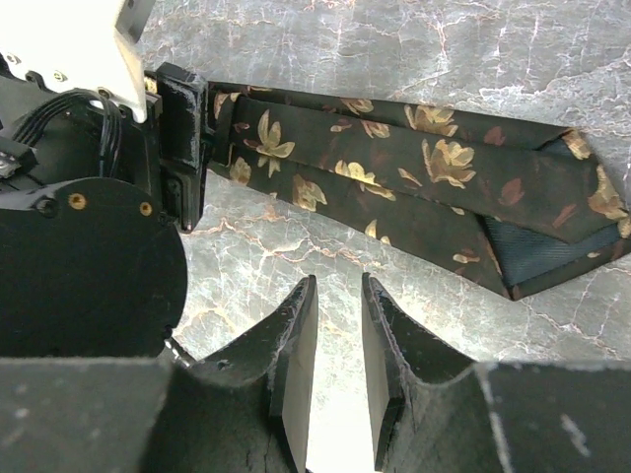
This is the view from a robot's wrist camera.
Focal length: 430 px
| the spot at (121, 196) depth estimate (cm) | 12.4 |
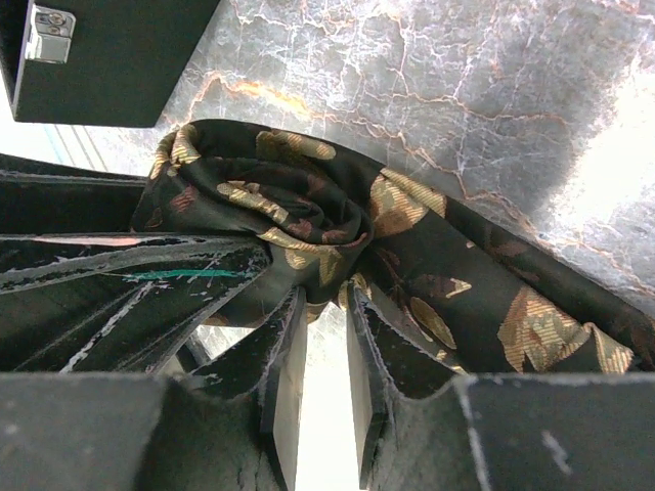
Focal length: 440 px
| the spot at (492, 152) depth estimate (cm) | 13.0 |
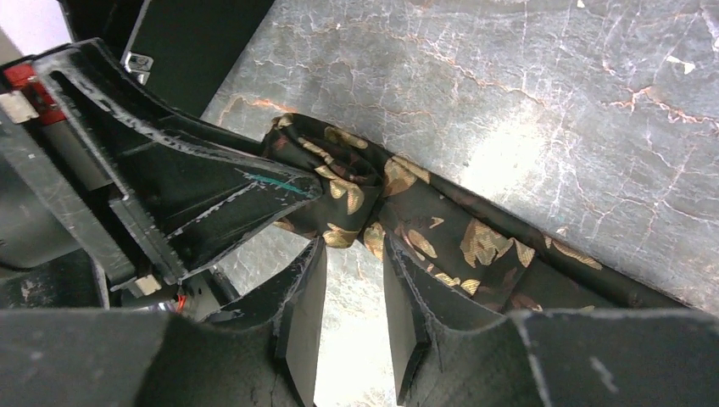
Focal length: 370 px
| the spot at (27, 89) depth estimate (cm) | 12.2 |
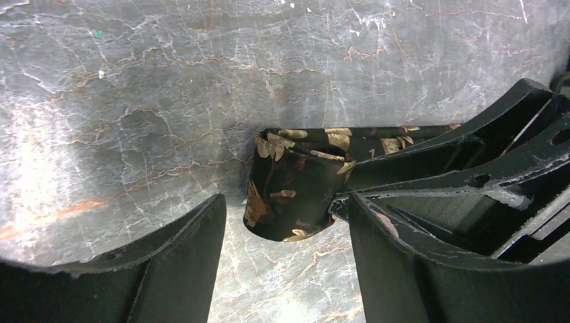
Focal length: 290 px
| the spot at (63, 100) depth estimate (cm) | 13.4 |
